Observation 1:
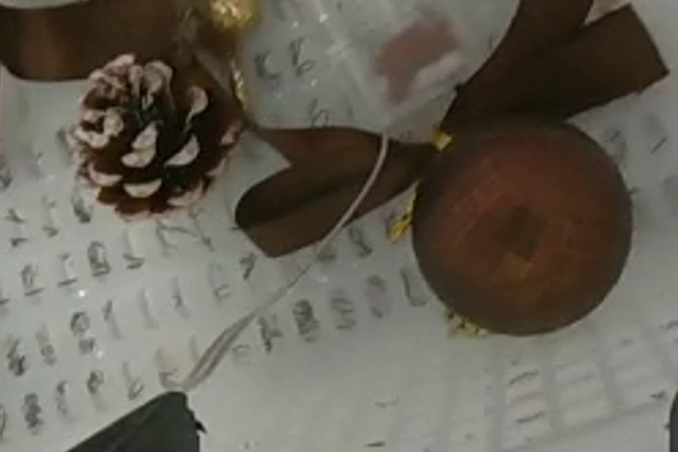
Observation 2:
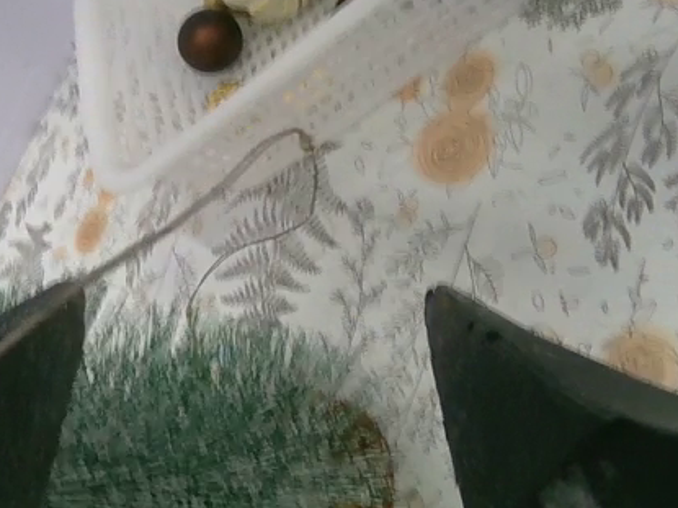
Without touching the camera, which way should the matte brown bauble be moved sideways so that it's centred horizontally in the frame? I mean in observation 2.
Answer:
right
